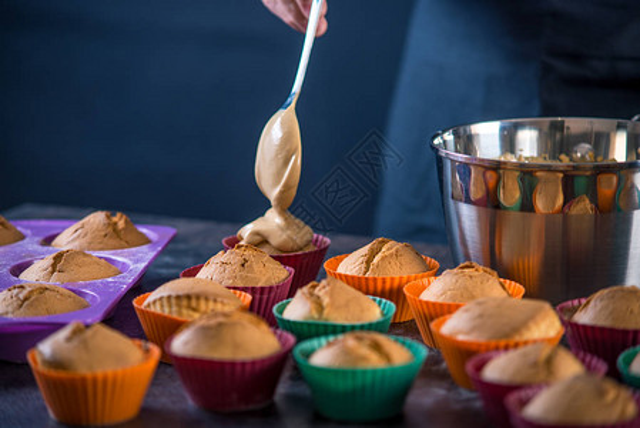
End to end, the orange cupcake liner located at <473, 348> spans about 66 mm.
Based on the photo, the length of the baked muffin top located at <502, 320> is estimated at 65 mm.
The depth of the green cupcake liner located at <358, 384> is 662 mm.
